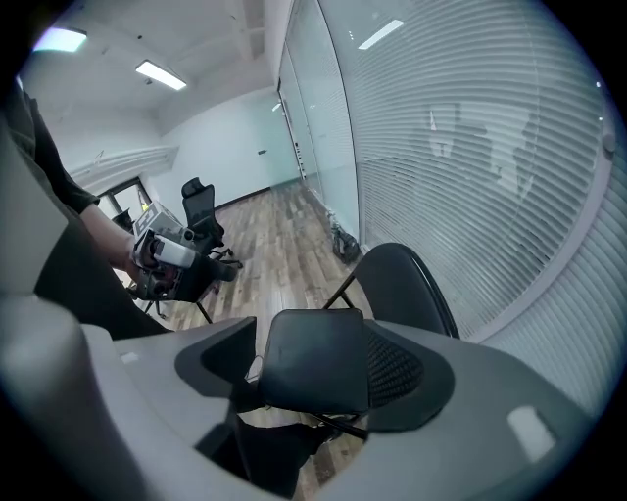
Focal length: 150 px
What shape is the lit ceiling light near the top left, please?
A long rectangle
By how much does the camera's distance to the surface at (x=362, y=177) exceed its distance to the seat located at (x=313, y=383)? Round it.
0.6m
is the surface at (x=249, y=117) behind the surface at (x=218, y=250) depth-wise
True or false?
true
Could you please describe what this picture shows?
A wide-angle view of an office room with a wood-look floor, black chairs, a glass partition with blinds on the right, and a person's arm with a device at the wrist on the left.
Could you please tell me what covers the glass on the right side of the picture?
Horizontal blinds
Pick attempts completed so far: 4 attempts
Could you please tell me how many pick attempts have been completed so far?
So far, 4 attempts have been completed.
